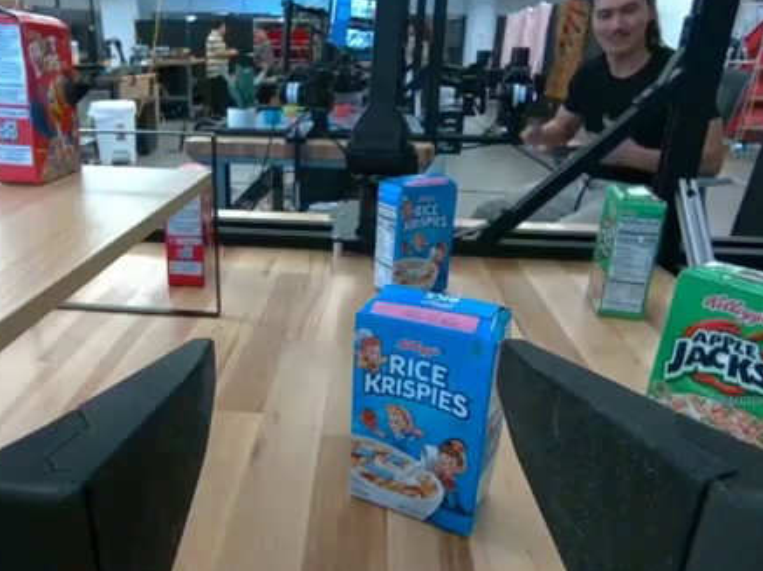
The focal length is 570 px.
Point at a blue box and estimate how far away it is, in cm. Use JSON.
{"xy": [426, 411], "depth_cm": 29.4}
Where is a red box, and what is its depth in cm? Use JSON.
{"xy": [20, 39], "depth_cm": 40.9}
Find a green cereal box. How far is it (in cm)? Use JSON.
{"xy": [753, 318], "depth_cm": 33.0}
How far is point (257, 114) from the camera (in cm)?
209.8
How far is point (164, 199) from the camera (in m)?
0.415
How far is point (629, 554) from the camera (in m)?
0.069
